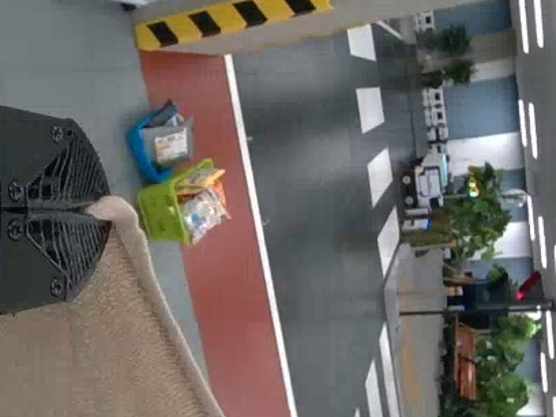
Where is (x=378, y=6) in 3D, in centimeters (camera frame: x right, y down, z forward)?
(39.2, -79.2, 208.0)

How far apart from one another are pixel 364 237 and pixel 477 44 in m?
8.148

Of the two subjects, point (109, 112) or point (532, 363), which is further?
point (532, 363)

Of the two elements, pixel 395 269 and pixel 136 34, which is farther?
pixel 395 269

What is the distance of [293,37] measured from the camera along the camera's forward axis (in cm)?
258.5

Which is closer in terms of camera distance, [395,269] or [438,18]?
[395,269]

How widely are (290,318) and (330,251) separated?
120.5cm

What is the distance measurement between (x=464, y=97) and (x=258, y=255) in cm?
1072.3

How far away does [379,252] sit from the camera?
267.43 inches

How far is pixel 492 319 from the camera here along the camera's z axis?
1205.3 cm

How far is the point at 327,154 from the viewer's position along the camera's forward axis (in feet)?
15.979

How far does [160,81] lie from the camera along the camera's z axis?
90.39 inches

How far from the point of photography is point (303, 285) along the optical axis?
381.9 cm

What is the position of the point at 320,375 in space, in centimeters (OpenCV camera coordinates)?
(32.4, 125.5, 401.1)

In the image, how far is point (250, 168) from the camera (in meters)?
3.142

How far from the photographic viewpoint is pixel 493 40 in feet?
38.976

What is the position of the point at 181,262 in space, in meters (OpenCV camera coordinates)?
(-0.409, 0.230, 2.297)

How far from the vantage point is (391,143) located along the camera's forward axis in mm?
8650

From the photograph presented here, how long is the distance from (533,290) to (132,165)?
569.8cm

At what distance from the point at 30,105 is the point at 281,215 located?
211.7 centimetres

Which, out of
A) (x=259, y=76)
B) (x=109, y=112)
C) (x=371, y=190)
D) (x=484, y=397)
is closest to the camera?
(x=109, y=112)

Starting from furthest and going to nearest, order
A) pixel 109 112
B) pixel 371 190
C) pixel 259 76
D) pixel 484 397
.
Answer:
pixel 484 397 > pixel 371 190 > pixel 259 76 > pixel 109 112

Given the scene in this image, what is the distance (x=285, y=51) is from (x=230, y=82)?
3.753ft
